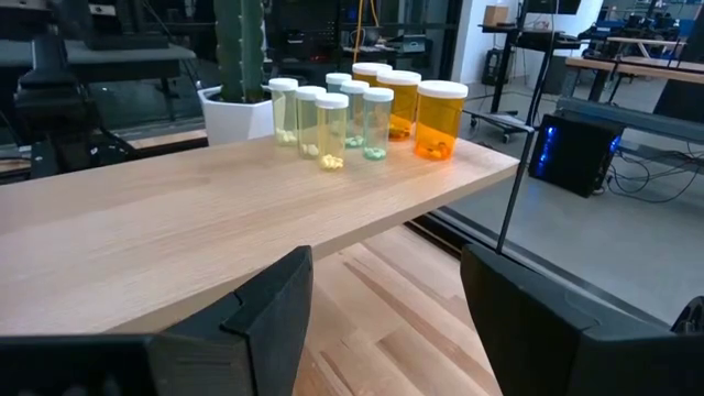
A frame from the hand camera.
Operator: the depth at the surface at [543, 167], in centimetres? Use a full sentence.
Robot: Looking through the camera, the surface at [543, 167] is about 268.0 cm away.
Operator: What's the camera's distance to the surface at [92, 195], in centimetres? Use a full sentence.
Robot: From where the picture was taken, the surface at [92, 195] is about 25.4 cm away.
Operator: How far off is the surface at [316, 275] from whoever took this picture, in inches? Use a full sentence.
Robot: From the lens, the surface at [316, 275] is about 16.1 in away.
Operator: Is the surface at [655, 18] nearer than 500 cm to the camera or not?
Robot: Yep.
